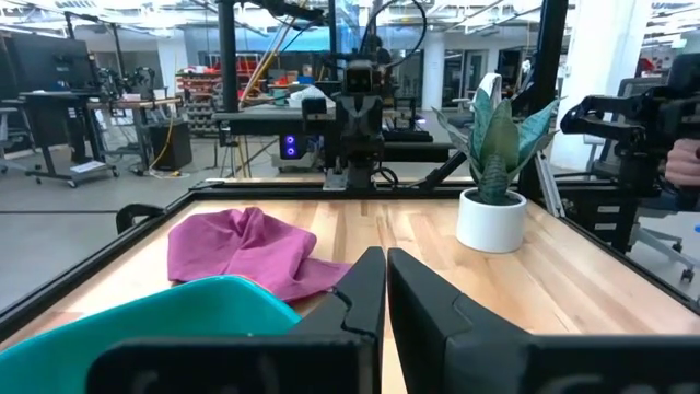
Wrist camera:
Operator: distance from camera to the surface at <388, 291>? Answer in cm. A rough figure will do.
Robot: That's 9 cm.
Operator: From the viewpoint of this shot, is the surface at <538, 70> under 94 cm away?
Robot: Yes
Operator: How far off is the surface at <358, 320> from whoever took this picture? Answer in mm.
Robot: The depth is 63 mm.
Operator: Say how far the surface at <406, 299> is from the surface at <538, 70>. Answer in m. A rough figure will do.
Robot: Around 0.73 m, point to point.
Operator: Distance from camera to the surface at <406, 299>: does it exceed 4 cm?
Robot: Yes
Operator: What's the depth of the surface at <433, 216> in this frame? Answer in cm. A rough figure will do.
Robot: I'd say 68 cm.
